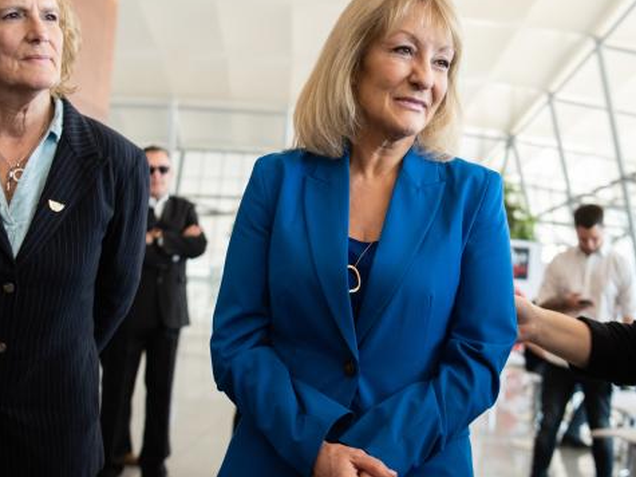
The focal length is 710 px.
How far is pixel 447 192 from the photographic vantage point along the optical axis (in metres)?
1.44

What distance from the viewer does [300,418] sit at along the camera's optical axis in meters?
1.27

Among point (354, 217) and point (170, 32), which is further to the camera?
point (170, 32)

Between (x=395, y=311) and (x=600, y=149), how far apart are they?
1643 centimetres

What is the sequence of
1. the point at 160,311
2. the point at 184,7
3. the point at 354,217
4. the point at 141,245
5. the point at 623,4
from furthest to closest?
the point at 184,7 → the point at 623,4 → the point at 160,311 → the point at 141,245 → the point at 354,217

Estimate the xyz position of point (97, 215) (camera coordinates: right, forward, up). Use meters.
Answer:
(-0.50, 1.68, 0.05)

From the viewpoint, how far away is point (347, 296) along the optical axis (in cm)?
132

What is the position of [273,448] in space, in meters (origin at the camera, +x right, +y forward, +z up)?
(-0.08, 1.32, -0.38)

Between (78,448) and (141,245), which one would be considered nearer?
(78,448)

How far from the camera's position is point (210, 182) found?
1869cm

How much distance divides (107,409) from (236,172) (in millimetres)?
14609

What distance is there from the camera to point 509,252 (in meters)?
1.43

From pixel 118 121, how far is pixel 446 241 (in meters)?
18.8

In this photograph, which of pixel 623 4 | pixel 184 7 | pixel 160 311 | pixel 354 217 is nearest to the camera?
pixel 354 217

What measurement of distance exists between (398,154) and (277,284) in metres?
0.41

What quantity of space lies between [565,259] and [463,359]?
14.9ft

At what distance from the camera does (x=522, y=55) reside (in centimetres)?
1370

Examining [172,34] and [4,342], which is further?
[172,34]

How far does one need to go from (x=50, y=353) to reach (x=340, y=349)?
2.14 feet

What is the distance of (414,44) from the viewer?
147 centimetres

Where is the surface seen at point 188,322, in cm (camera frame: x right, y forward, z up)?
(-85, 484, -55)

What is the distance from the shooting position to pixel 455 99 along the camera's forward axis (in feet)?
5.32

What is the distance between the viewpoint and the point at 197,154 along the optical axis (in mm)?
18794
